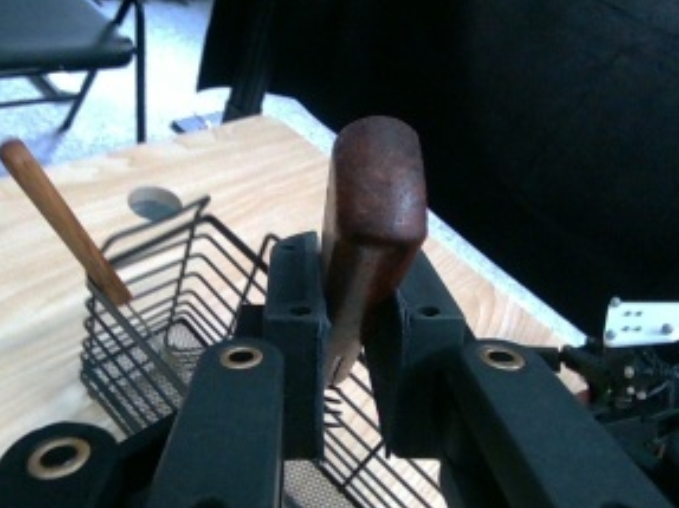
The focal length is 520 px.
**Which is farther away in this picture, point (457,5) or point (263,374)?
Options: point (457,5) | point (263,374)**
point (457,5)

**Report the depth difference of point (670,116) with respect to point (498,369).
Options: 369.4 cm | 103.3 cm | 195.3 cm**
103.3 cm

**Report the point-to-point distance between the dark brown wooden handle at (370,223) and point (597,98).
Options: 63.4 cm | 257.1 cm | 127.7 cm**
127.7 cm

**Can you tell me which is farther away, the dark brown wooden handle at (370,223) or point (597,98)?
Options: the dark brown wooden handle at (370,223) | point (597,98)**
point (597,98)

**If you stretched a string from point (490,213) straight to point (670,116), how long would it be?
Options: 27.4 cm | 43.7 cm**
43.7 cm

